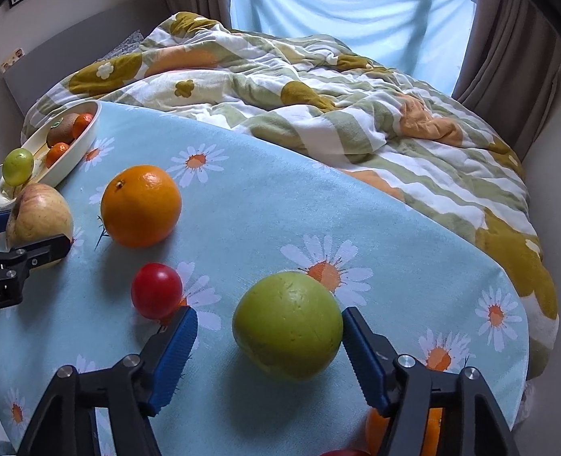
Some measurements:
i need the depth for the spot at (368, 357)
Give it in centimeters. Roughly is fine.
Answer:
7
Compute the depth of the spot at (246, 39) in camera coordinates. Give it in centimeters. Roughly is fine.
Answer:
67
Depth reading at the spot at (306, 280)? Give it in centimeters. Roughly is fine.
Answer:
10
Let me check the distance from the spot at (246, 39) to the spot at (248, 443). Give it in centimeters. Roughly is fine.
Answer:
98
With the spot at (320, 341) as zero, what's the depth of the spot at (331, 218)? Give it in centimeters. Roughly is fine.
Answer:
9
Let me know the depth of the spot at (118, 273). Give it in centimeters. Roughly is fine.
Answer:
15
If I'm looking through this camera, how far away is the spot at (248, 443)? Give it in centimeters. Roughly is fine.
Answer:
9
